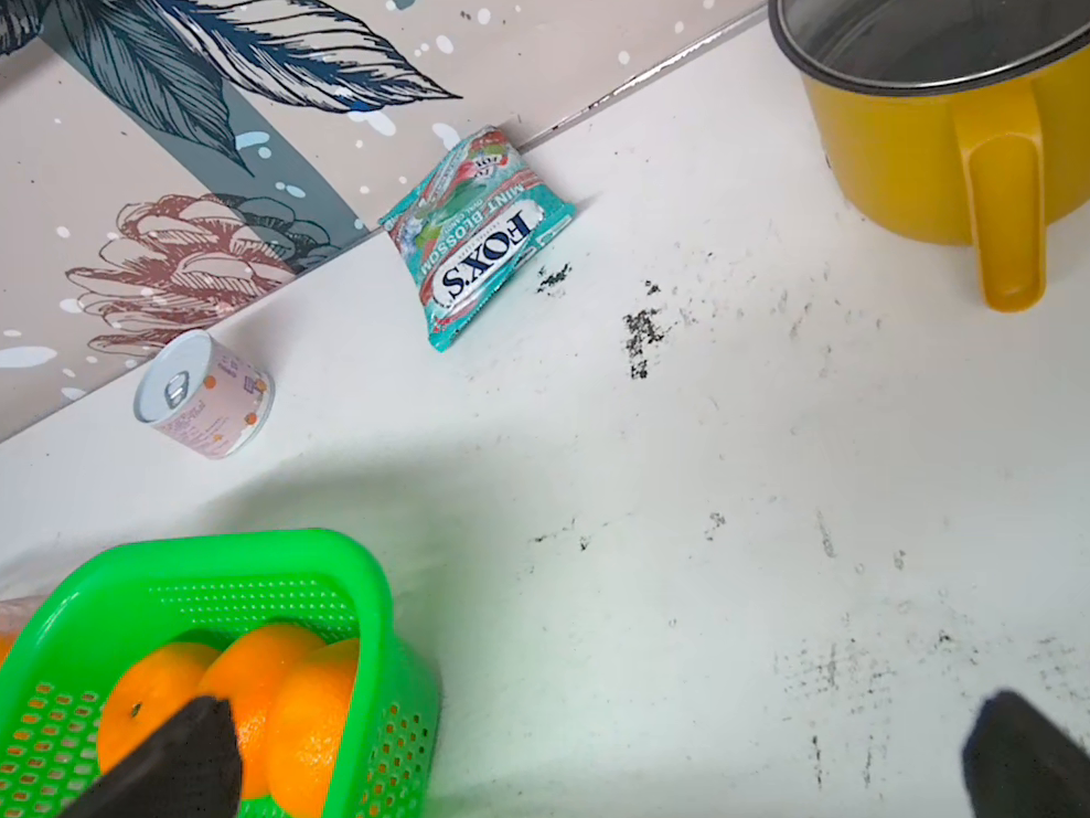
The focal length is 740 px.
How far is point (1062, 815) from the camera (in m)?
0.076
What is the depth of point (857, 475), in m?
0.362
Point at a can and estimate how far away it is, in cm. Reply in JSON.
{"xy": [206, 391], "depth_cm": 54.3}
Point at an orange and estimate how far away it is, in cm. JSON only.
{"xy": [310, 709], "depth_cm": 33.6}
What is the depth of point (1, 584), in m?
0.623
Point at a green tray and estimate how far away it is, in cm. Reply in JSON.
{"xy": [200, 588], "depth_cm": 41.2}
